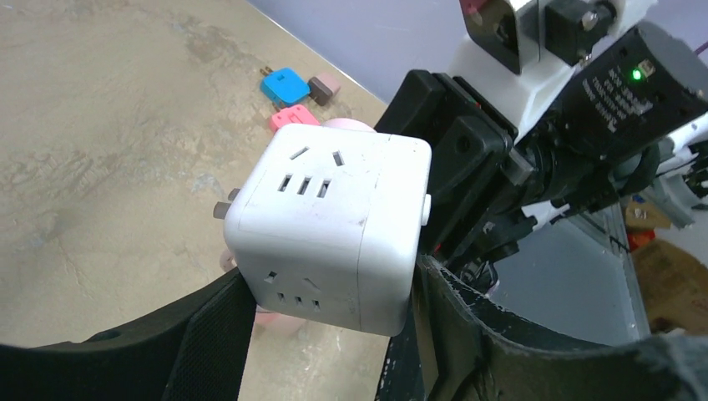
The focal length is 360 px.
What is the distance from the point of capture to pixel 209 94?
471 mm

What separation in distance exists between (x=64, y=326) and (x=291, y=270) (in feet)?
0.96

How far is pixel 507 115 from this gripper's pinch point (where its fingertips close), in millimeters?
100

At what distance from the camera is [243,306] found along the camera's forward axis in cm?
12.4

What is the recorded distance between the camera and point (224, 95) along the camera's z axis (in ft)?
1.58

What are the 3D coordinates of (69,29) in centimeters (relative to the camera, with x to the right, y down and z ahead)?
(-33.7, -20.2, 41.2)

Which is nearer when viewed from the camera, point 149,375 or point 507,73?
point 149,375

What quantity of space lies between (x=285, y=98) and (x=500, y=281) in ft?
1.46

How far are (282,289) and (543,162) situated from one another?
0.560 feet

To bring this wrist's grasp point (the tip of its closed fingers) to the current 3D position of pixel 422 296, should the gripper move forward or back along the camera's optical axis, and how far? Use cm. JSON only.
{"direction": "back", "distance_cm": 2.8}

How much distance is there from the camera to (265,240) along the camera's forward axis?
103mm

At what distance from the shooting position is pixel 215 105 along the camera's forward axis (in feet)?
1.53

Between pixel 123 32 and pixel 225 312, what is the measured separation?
1.624 ft

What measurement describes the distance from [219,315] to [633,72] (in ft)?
0.69

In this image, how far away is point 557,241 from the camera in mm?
739

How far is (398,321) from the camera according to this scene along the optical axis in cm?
11.7

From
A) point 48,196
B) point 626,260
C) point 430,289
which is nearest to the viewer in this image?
point 430,289

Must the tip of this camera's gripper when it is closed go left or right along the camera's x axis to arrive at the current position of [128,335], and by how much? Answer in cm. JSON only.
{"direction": "left", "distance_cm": 4.0}

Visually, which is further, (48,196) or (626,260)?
(626,260)

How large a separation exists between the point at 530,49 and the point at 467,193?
0.07m

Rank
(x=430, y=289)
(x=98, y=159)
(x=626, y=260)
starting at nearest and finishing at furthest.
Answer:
(x=430, y=289) → (x=98, y=159) → (x=626, y=260)

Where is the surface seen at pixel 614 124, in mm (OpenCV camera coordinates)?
(134, -41, 186)

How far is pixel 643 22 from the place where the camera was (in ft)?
0.60

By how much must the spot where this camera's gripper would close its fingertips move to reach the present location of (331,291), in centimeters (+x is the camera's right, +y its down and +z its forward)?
(-0.1, 0.3, -3.7)

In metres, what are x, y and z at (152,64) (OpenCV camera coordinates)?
(-0.261, -0.175, 0.448)

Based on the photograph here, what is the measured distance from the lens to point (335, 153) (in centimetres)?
11.8

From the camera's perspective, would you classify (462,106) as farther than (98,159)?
No
